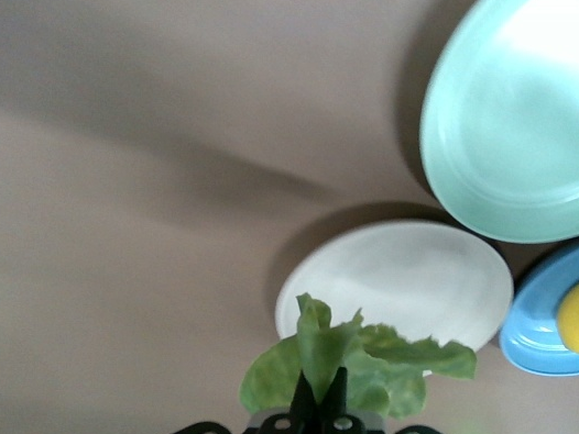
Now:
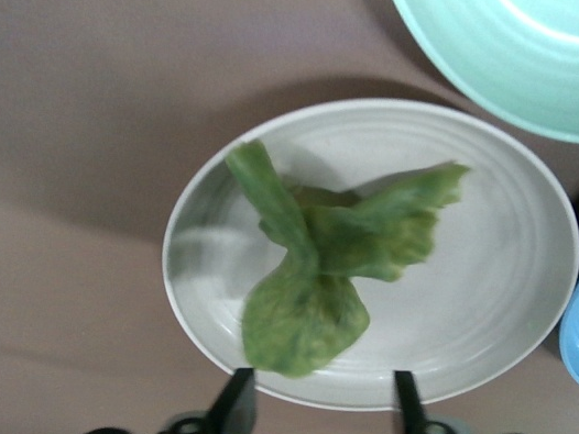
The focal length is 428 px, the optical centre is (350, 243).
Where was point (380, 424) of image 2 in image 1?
hidden
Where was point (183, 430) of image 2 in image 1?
on the gripper
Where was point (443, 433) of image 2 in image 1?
on the gripper
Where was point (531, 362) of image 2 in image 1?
[482, 349]
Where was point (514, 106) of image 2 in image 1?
[481, 228]
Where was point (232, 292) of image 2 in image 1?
hidden
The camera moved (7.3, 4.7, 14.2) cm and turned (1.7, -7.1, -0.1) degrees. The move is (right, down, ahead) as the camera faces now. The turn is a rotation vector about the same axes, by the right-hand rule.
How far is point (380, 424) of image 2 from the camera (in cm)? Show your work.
In image 1: hidden, so can't triangulate
Depth ≈ 32.0 cm
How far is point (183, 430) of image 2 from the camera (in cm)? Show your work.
In image 1: it moves with the camera, so can't triangulate
Depth ≈ 11.4 cm
